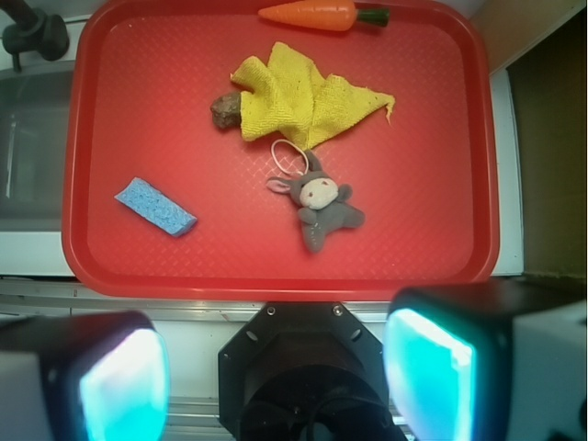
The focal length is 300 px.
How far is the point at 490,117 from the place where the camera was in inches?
11.41

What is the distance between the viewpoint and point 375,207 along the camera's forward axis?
0.29m

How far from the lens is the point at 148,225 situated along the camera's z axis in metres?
0.28

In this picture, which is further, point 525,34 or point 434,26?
point 434,26

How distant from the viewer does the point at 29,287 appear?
27.6 centimetres

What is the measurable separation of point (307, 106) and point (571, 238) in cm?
26.6

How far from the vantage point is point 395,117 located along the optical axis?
29.7 cm

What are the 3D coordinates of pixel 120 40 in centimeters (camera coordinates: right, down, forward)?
(-16.2, -18.8, 29.3)

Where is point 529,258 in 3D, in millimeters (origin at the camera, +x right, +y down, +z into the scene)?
(256, 34, 291)

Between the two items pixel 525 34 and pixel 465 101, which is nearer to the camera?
pixel 525 34

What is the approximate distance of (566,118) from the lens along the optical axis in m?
0.24

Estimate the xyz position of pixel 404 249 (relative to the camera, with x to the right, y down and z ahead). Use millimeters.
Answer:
(120, 24, 289)

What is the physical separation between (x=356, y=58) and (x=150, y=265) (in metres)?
0.29

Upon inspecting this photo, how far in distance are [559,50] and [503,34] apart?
55 millimetres

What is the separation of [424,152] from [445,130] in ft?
0.11

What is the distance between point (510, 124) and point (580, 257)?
15.1cm

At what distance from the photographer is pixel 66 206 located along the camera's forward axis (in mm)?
270

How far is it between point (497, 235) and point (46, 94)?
0.47 m

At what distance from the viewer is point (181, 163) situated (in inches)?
11.30

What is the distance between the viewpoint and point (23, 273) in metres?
0.28
